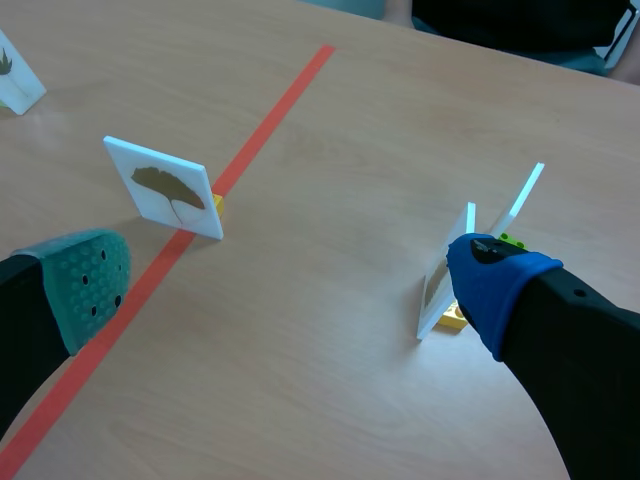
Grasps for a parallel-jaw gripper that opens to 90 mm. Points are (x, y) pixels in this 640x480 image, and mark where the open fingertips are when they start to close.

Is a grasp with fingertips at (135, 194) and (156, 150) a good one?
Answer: Yes

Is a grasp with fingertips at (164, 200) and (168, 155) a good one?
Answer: Yes

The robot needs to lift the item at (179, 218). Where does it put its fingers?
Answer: [[122, 194], [180, 154]]

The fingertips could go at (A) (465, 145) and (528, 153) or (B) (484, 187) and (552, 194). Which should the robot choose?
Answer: B

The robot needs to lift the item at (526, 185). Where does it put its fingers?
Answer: [[495, 199], [528, 217]]

